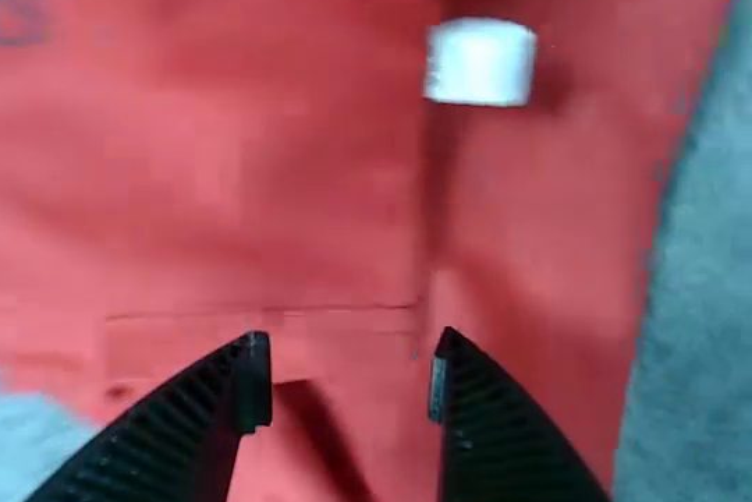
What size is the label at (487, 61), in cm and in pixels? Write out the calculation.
Physical size ≈ 2.4 cm
Edges: (427, 58), (534, 64)
Size in the image = √((534 − 427)² + (64 − 58)²) = 107 px
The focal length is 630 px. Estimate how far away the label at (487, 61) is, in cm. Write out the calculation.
Depth = focal length × physical size / size in the image = 630 × 2.4 / 107 = 14.1 cm
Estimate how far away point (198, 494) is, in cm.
9.1
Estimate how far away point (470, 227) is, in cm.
15.5
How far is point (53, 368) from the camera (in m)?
0.17
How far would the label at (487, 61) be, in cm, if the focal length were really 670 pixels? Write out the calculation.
Depth = focal length × physical size / size in the image = 670 × 2.4 / 107 = 15.0 cm
